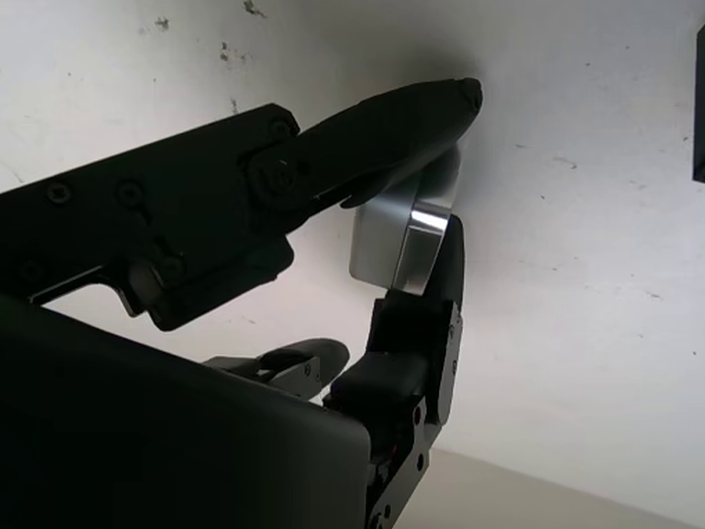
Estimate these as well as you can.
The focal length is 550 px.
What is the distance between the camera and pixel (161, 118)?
It's roughly 19.5 centimetres from the lens.

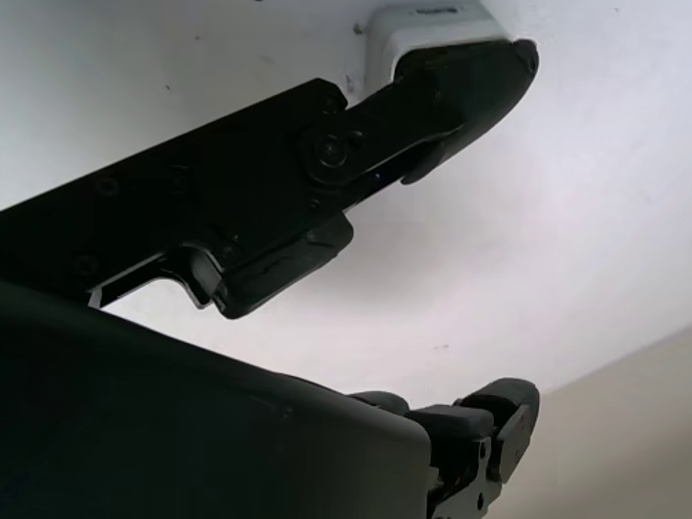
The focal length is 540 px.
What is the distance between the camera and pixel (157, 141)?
It's roughly 19.1 centimetres from the lens.

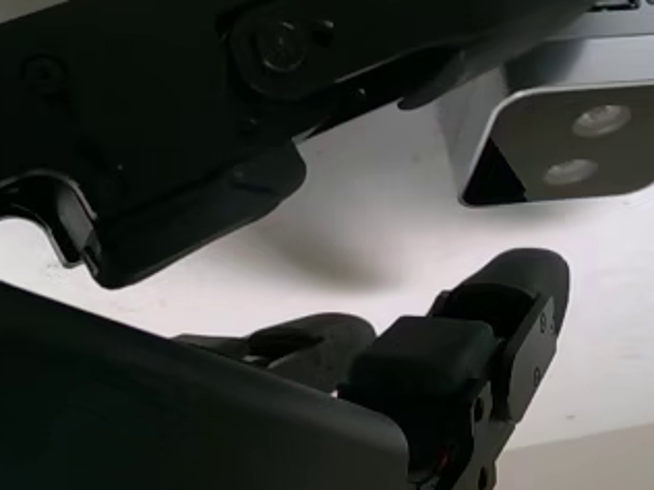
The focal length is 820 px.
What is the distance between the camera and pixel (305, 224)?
It's roughly 21.5 centimetres from the lens.

